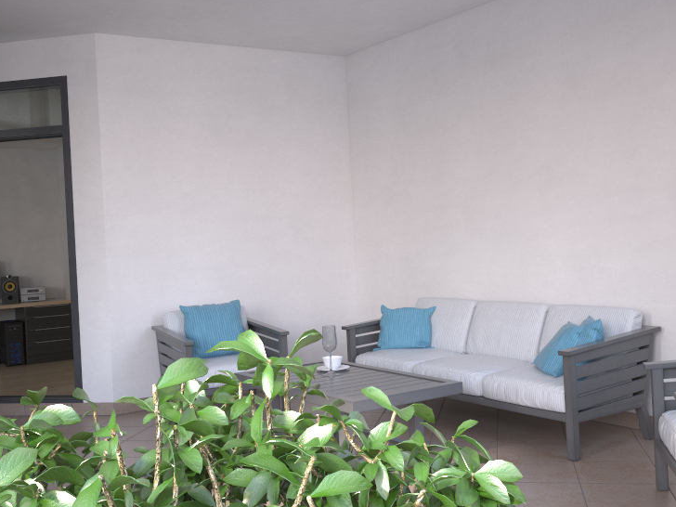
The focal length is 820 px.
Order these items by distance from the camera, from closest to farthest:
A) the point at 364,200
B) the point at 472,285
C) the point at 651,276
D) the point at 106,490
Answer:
the point at 106,490
the point at 651,276
the point at 472,285
the point at 364,200

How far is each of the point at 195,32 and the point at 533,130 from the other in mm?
2672

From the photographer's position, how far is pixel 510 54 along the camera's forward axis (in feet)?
18.9

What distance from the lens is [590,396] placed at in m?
4.53

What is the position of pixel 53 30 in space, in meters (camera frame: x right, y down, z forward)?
(-2.11, -1.65, 6.04)

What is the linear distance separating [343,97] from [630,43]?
301 centimetres

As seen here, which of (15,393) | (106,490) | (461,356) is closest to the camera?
(106,490)

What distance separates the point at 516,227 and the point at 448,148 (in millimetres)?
927

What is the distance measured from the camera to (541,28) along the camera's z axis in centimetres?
552

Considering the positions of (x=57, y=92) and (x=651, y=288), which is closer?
(x=651, y=288)

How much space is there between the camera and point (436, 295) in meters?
6.57

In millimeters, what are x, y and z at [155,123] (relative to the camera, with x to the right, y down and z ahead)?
(-1435, -1026, 6443)

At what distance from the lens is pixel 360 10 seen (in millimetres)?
5953

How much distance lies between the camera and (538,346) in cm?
535

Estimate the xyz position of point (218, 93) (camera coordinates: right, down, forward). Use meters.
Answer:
(-0.98, -1.32, 6.75)

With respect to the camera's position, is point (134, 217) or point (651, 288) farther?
point (134, 217)

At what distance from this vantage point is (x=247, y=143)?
22.6ft

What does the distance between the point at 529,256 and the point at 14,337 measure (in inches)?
267

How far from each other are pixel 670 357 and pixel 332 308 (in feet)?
10.5

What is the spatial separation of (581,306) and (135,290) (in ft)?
10.8

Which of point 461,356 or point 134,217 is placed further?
point 134,217

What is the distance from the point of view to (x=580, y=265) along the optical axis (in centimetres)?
536

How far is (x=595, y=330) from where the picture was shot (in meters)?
4.66
